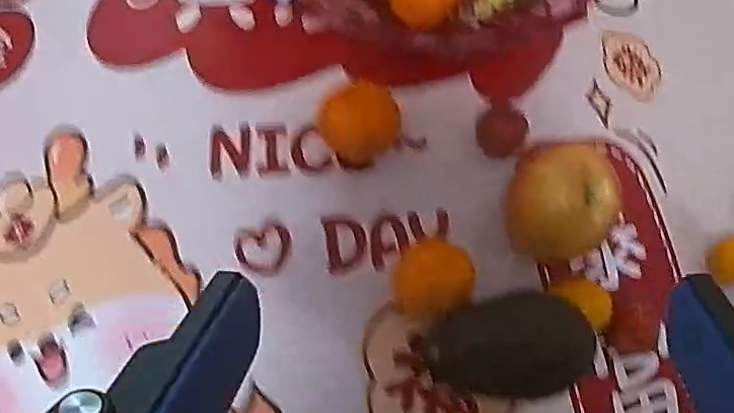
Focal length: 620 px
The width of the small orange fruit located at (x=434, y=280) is 40 mm.
